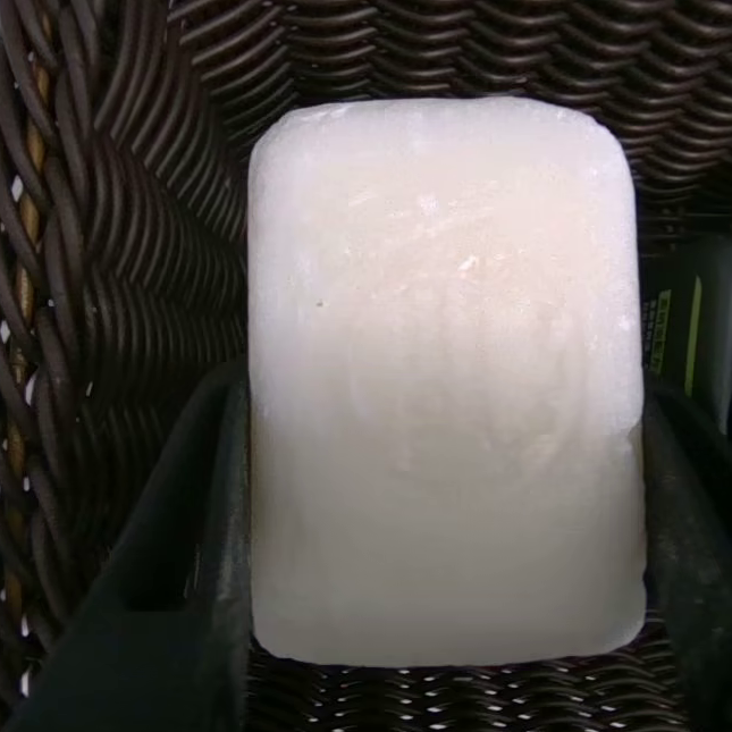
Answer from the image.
Tell me how wide the white waxy rounded block at (442, 373) is.
Answer: In reality, the white waxy rounded block at (442, 373) is 6.2cm wide.
how long the white waxy rounded block at (442, 373) in real life
Answer: Physically, the white waxy rounded block at (442, 373) is about 8.9cm in length.
